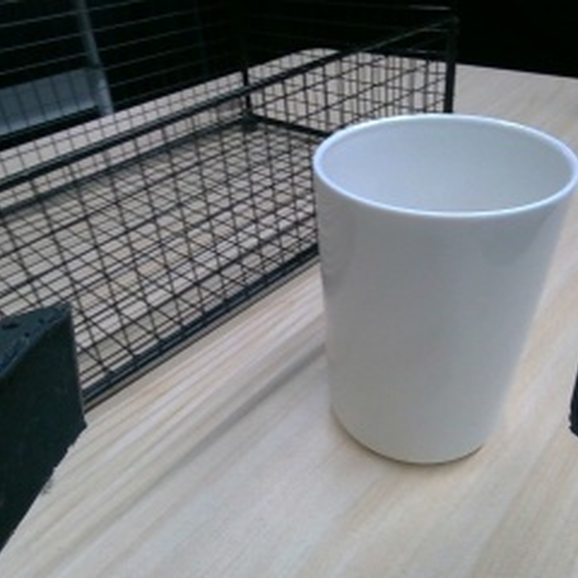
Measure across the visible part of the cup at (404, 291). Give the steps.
Actual span ≈ 11.6 cm
Edges: (354, 437), (465, 116)
Span in the image = √((465 − 354)² + (437 − 116)²) = 340 px
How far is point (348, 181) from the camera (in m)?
0.174
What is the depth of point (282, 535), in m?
0.165
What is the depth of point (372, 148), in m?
0.177
